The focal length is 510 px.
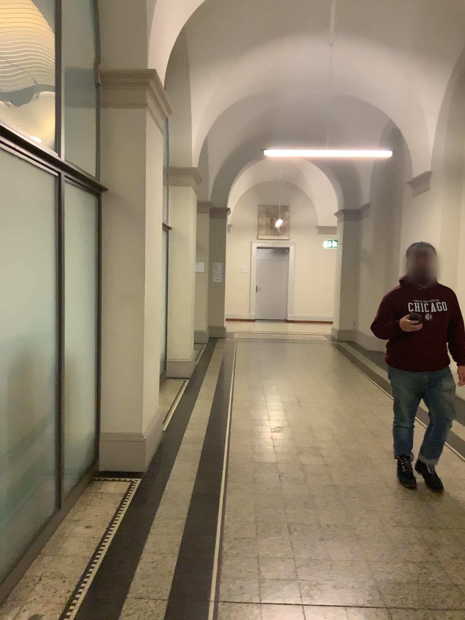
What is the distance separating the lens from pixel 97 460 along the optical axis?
13.3 ft

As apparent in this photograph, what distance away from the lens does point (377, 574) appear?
2.70 metres

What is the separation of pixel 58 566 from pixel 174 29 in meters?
4.06

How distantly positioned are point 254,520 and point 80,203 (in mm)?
2420

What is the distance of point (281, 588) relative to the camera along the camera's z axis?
255 centimetres

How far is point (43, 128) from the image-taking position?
2.83 meters

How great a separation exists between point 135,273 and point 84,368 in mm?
828

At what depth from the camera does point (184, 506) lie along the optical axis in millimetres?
3398

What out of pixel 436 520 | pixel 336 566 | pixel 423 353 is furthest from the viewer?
pixel 423 353

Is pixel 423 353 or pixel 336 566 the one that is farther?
pixel 423 353

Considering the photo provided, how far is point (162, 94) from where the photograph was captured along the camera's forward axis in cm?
440

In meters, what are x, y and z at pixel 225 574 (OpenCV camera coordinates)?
(-0.03, 1.40, 2.65)

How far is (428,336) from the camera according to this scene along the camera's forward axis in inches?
147

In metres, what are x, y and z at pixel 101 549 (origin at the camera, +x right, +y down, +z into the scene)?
(-0.72, 1.36, 2.84)

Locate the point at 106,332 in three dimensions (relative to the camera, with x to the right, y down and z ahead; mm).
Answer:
(-969, 222, 3990)

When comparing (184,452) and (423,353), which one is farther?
(184,452)

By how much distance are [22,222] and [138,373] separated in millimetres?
1779

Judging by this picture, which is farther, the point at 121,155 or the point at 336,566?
the point at 121,155

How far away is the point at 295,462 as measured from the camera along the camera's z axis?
13.8 ft

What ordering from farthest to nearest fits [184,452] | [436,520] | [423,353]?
[184,452]
[423,353]
[436,520]

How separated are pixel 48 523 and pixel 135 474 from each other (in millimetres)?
889

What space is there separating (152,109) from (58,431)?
2.56 metres

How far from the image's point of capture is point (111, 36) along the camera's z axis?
372cm
